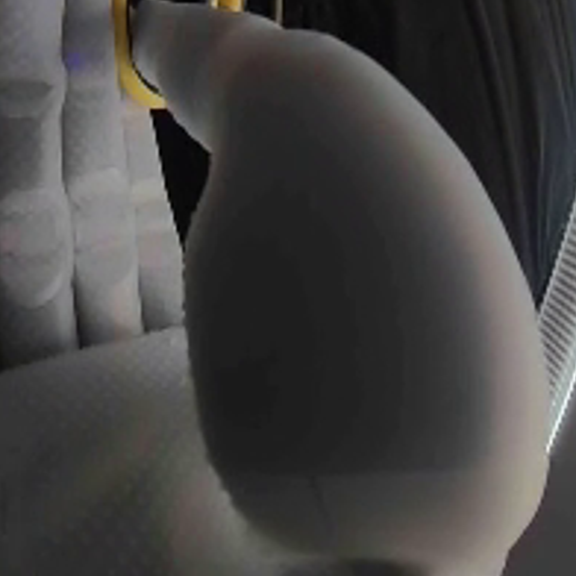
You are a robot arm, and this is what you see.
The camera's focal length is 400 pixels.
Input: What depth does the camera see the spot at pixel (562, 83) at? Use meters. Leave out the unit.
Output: 1.378
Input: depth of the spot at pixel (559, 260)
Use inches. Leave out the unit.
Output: 59.2
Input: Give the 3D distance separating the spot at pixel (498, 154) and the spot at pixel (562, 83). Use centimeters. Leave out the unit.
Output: 68.8
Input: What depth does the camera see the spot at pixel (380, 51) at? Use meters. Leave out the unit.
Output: 0.701
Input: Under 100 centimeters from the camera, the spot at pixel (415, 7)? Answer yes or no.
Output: yes
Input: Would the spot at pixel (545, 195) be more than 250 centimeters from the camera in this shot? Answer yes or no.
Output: no
